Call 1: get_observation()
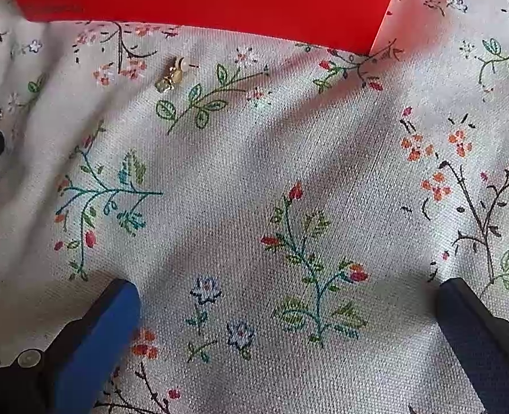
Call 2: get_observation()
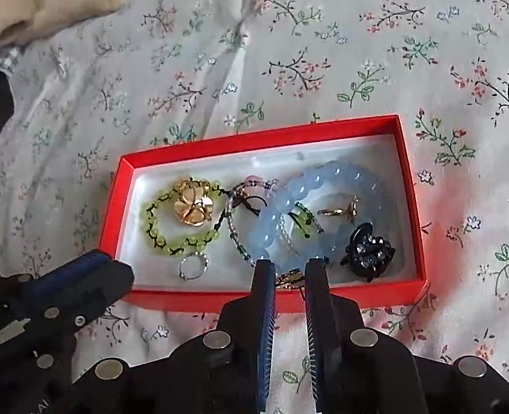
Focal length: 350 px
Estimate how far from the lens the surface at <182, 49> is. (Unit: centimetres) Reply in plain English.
Roughly 35.1 cm.
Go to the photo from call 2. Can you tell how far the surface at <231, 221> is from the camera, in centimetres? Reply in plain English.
Maybe 20.7 cm.
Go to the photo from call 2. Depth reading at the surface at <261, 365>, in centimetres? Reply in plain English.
Roughly 7.6 cm from the viewpoint.
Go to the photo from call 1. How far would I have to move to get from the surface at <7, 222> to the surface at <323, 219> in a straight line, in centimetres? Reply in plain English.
Close to 12.3 cm.
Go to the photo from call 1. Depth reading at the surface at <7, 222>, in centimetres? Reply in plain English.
About 11.8 cm from the camera.
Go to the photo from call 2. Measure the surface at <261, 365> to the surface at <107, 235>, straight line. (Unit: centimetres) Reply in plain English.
Roughly 16.6 cm.
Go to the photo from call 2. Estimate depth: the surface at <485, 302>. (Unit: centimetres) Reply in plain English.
Around 16.3 cm.
